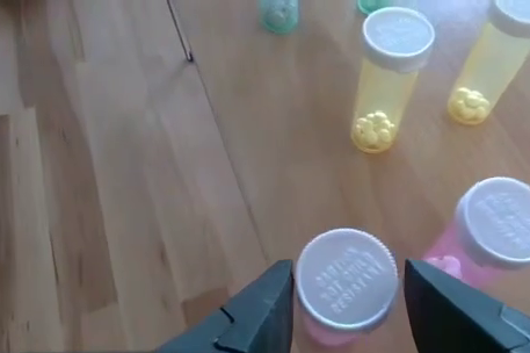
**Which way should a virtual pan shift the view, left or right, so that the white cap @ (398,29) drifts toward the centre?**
right

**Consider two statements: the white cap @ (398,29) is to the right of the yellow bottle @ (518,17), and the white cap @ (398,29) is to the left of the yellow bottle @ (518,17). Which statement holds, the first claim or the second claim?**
the second claim

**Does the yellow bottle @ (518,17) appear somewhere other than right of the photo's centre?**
no

